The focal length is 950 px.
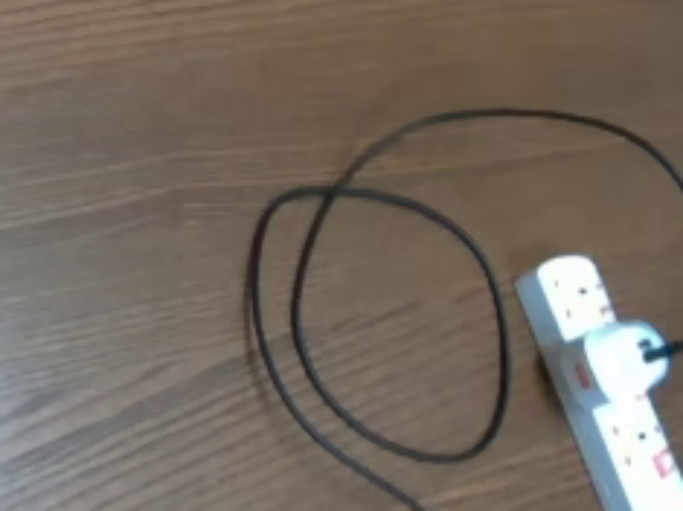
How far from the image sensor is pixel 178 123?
0.601m

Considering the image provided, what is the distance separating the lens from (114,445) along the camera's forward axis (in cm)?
50.2

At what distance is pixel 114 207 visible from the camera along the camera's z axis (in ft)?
1.819

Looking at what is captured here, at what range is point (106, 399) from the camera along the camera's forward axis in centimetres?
50.9

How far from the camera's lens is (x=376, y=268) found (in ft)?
2.133

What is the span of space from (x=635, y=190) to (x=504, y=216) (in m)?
0.154

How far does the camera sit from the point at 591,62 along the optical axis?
33.77 inches

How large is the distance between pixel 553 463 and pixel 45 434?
1.198 feet

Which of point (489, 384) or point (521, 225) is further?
point (521, 225)

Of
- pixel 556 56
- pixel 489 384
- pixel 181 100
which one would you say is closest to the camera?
pixel 181 100

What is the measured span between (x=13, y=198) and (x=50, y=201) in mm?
22

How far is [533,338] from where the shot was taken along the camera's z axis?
0.709 metres

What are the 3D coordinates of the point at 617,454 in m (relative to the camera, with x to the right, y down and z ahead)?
(0.187, 0.139, 0.677)

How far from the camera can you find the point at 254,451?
1.805 feet

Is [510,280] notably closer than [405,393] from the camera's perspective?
No

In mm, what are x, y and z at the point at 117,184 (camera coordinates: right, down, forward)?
(-135, -43, 561)

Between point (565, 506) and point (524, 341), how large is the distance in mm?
119

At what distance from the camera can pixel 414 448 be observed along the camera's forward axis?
616 millimetres

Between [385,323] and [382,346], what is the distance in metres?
0.017

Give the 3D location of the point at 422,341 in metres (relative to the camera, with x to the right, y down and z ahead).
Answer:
(0.052, 0.059, 0.651)

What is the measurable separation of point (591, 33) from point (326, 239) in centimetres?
36.7

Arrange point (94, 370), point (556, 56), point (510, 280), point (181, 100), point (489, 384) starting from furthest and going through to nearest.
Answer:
point (556, 56) → point (510, 280) → point (489, 384) → point (181, 100) → point (94, 370)

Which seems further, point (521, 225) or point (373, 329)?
point (521, 225)
